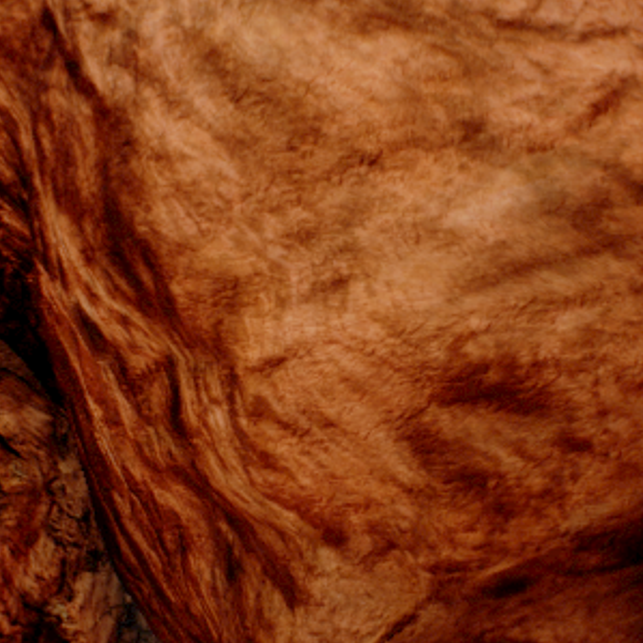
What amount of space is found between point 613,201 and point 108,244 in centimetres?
601

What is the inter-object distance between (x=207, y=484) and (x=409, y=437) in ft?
10.5

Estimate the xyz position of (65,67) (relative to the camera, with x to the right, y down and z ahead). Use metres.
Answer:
(-3.11, -3.07, 8.93)

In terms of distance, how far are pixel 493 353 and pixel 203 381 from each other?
3.55 meters

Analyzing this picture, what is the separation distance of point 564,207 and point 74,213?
6197 mm

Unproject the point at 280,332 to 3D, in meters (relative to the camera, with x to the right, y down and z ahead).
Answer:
(-0.42, 0.15, 7.55)

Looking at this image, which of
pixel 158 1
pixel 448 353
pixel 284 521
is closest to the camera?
pixel 448 353

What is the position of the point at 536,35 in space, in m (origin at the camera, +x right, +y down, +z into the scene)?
(2.27, -2.95, 7.31)

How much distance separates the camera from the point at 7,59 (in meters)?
10.1

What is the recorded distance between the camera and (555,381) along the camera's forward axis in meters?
7.04

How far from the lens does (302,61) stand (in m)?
6.88

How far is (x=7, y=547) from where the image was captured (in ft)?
38.5

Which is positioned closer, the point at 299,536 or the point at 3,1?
the point at 299,536

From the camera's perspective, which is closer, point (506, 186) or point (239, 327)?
point (506, 186)

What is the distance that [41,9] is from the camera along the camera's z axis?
9.29 m

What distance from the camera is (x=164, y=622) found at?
12504 mm

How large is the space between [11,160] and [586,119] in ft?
29.7

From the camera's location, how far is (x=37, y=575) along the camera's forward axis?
40.6 feet

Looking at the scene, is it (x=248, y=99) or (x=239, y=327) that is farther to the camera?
(x=239, y=327)

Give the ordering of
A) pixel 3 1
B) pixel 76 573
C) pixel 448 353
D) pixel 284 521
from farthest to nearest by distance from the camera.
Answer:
pixel 76 573 → pixel 3 1 → pixel 284 521 → pixel 448 353

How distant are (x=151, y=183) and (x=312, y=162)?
75.3 inches

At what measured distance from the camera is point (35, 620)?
40.1 ft

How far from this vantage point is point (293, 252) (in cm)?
754
